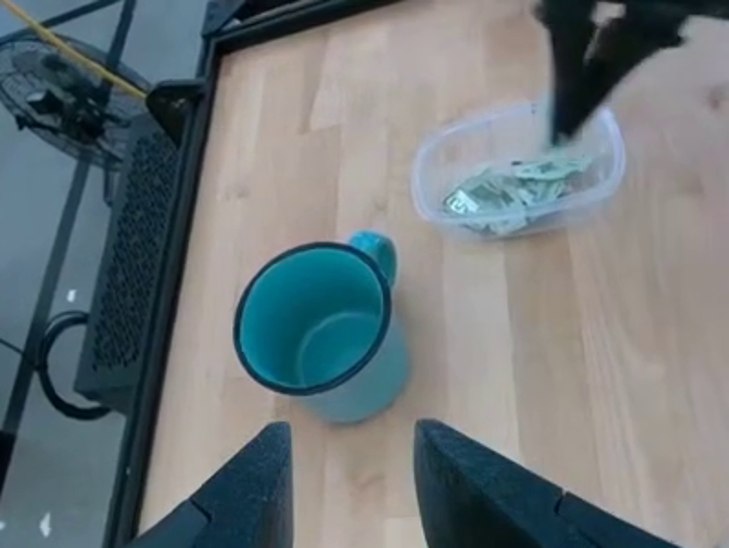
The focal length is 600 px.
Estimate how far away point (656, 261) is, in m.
0.421
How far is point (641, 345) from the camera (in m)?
0.401
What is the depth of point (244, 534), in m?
0.065
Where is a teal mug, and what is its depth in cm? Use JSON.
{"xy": [319, 341], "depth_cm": 48.3}
